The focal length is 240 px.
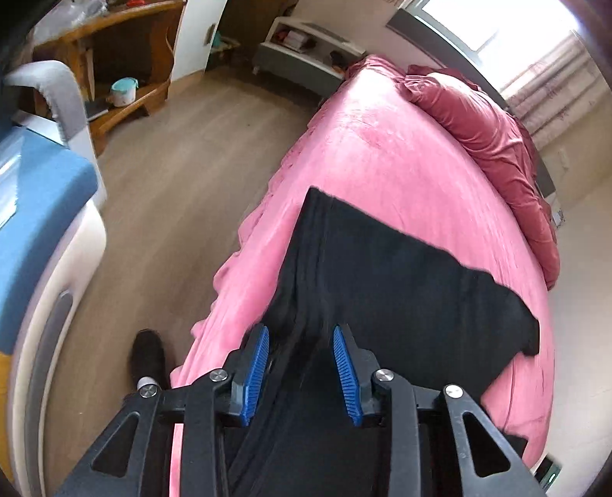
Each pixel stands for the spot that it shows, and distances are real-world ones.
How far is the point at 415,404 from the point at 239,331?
148 millimetres

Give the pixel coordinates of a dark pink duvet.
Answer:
[495,151]

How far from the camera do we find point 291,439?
0.135 metres

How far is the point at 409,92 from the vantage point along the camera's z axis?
691mm

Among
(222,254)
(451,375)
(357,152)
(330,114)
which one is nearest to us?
(451,375)

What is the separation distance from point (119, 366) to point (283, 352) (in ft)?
1.893

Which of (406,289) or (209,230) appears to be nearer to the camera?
(406,289)

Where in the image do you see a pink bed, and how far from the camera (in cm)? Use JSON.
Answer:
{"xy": [375, 151], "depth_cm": 36.8}

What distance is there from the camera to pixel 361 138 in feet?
1.218

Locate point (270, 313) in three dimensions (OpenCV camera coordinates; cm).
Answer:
(-2.8, 5.1, 18.0)

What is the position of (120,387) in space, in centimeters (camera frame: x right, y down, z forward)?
(-48.3, 34.9, 39.5)

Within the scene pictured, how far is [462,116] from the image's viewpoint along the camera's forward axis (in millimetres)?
664

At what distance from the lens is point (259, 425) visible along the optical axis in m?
0.131

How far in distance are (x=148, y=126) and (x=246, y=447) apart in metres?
1.111

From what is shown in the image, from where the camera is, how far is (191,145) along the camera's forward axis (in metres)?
0.804

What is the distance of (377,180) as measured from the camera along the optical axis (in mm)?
326

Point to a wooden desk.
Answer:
(113, 46)

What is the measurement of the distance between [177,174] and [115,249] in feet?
1.118

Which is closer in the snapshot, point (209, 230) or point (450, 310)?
point (450, 310)

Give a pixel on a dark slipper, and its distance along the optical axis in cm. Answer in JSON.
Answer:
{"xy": [149, 356], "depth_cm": 44.6}

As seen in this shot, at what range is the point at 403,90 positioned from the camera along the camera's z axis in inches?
28.03
